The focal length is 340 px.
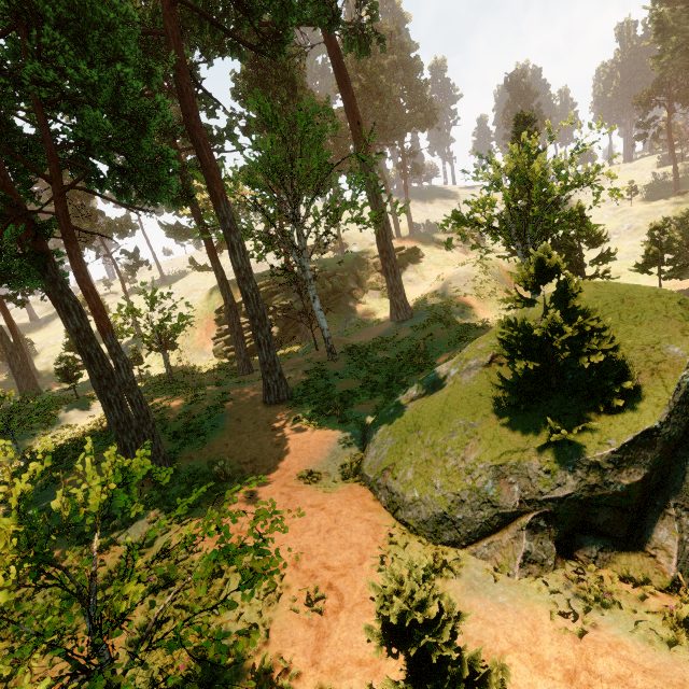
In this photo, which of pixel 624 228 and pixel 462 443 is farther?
pixel 624 228

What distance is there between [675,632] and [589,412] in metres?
3.94

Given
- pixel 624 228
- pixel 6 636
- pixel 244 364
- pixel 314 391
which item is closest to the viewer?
pixel 6 636

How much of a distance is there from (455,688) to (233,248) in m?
17.3

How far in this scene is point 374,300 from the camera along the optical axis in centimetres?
4169

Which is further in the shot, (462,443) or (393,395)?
(393,395)

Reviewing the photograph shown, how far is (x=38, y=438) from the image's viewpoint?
23422mm

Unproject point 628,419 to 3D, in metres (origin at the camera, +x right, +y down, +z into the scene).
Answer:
(6.05, 1.60, 7.35)

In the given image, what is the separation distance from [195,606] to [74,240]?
13303mm

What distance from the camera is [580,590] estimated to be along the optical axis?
6.77 m

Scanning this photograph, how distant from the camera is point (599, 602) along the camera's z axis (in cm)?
652

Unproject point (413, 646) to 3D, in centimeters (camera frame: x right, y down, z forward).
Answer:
(83, 359, 409)

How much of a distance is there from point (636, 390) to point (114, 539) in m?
15.1

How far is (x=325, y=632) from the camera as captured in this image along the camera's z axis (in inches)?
280

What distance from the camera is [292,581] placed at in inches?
323

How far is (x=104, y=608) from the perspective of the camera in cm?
427

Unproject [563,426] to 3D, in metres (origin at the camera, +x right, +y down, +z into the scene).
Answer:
(5.13, 1.93, 8.07)

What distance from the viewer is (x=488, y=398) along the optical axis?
10.0 meters

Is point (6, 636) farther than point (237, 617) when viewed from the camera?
Yes

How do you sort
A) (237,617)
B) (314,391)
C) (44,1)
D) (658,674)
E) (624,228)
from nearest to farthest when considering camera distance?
(658,674) < (237,617) < (44,1) < (314,391) < (624,228)

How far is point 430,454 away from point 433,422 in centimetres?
119

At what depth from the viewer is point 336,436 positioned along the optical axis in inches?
549

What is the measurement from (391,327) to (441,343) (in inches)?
332
